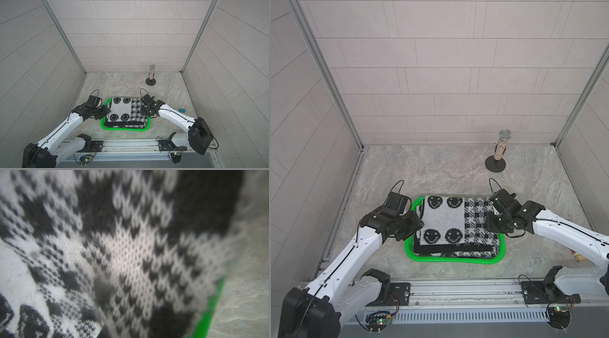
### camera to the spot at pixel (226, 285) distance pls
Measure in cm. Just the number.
13.1

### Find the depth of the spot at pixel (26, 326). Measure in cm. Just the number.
10.6

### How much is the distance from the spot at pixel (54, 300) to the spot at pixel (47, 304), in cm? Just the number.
1.7

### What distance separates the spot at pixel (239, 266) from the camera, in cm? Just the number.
12.2

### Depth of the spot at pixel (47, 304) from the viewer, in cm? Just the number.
11.2

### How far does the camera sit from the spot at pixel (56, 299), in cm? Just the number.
10.4

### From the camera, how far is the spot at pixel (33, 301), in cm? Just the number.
10.6

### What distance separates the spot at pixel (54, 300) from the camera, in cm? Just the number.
10.6

